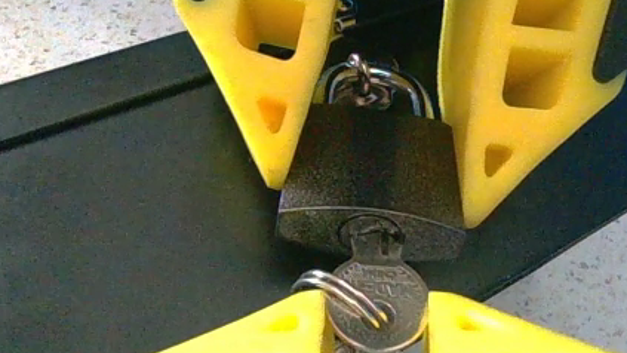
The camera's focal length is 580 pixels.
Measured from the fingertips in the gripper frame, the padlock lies 0.1 centimetres to the left, 1.8 centimetres up and 1.5 centimetres forward.
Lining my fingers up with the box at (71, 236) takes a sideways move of 6.0 centimetres to the left.
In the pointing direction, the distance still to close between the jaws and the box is 2.2 centimetres.
